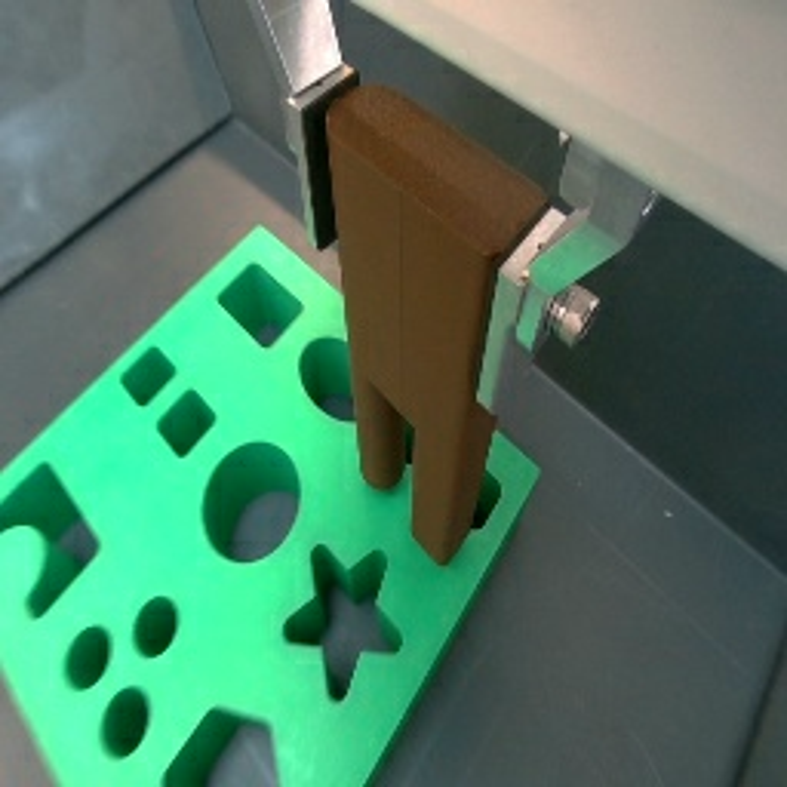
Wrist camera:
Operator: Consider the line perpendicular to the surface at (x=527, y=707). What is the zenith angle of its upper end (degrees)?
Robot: 0
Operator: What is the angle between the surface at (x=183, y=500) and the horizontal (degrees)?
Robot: 1
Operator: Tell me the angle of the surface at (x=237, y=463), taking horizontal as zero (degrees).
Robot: 85
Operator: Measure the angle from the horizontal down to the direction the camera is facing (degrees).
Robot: 57
